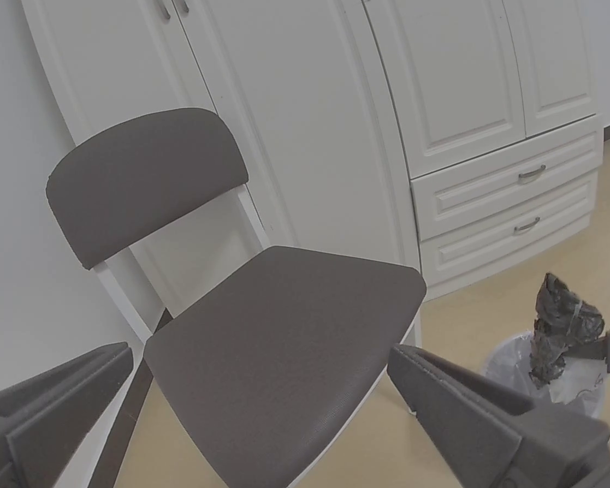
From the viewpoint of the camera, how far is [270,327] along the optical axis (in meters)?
0.42

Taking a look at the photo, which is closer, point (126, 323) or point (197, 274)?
point (197, 274)

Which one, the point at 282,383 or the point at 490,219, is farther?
the point at 490,219

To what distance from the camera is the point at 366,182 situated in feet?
2.30

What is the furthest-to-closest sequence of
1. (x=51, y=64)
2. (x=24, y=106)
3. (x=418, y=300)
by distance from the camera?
(x=24, y=106) → (x=51, y=64) → (x=418, y=300)

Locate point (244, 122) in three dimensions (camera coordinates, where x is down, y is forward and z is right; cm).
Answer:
(-27.8, 59.9, -13.4)

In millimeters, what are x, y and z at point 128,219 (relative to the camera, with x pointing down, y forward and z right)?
(-38, 426, -303)

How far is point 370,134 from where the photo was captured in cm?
64.5

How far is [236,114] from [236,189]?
17.6cm

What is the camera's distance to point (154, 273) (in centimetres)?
77.0

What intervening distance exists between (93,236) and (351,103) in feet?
1.97

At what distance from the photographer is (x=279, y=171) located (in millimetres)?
666

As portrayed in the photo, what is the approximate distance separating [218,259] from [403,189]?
1.748 ft

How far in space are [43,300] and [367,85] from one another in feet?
3.28

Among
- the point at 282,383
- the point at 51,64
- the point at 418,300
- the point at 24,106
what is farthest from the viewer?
the point at 24,106

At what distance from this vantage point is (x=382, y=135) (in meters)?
0.65

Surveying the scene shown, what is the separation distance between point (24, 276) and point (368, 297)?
2.685ft

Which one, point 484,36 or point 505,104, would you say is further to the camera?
point 505,104

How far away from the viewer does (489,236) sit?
828 millimetres

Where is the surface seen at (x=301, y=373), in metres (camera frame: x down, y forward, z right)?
(0.160, 0.338, -0.001)

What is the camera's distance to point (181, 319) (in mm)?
494

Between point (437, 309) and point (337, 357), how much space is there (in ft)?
2.23

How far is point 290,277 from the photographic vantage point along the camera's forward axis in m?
0.53
